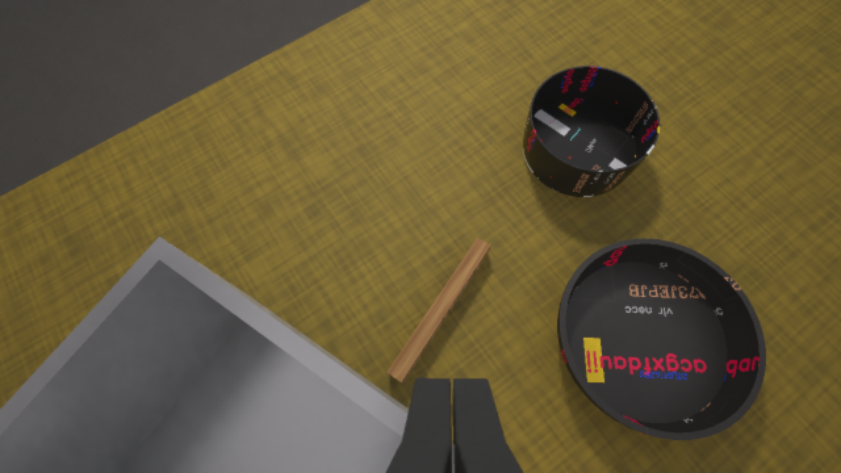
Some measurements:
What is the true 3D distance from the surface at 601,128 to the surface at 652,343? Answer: 173 mm
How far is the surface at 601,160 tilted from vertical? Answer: 90°
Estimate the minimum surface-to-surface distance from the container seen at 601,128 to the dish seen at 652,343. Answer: 47 mm
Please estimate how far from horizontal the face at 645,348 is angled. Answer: 0°
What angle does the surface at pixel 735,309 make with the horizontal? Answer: 80°
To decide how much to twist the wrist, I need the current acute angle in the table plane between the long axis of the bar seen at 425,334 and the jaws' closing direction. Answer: 57°
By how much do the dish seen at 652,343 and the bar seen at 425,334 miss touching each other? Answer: 59 mm
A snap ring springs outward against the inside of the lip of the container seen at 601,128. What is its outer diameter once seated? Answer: 91 mm
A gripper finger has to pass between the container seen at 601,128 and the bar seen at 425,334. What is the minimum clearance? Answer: 73 mm
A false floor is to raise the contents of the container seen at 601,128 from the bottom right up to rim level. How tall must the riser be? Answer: 35 mm
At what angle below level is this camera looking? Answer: 68°
